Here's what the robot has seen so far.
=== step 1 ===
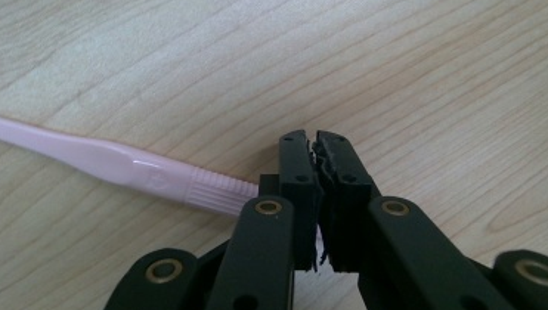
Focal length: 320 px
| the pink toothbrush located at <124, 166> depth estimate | 10.3 cm. |
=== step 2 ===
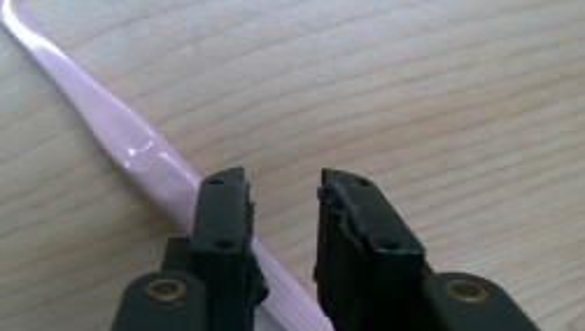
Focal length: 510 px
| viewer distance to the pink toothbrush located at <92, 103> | 11.6 cm. |
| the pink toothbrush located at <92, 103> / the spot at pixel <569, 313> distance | 15.8 cm. |
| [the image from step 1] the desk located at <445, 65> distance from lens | 12.1 cm. |
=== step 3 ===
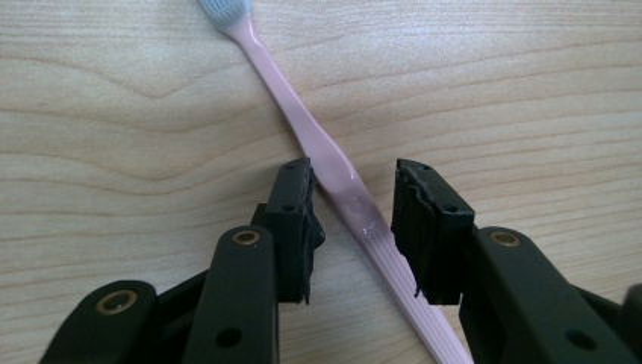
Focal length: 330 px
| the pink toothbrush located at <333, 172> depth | 11.0 cm. |
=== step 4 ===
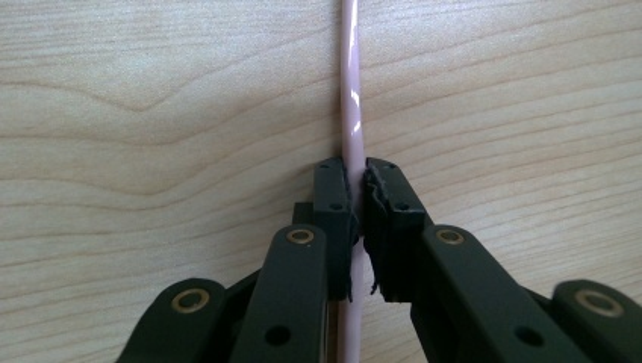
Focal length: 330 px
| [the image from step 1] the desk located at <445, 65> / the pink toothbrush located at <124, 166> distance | 12.1 cm. |
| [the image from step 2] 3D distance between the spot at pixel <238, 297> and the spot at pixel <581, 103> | 13.5 cm. |
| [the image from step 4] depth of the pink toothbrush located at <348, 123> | 10.3 cm. |
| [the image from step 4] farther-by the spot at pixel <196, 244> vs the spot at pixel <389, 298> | 2.2 cm. |
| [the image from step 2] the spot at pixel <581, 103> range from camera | 16.5 cm. |
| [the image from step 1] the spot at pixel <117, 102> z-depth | 10.1 cm. |
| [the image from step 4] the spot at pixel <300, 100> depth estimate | 10.1 cm. |
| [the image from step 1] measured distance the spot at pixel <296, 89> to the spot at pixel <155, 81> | 4.6 cm. |
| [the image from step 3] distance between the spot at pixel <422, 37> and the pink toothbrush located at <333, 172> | 5.4 cm. |
